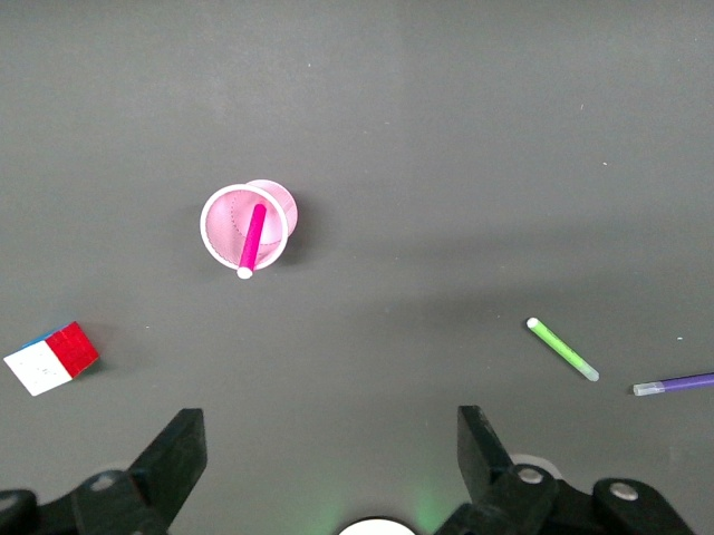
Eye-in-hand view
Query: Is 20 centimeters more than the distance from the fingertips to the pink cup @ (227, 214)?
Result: Nope.
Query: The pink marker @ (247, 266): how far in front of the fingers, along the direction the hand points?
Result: Around 27.5 centimeters.
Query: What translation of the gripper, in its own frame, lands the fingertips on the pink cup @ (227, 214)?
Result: Left 14.7 centimeters; up 10.0 centimeters; forward 35.3 centimeters.
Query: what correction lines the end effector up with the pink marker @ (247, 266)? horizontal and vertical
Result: Left 10.4 centimeters; up 4.4 centimeters.
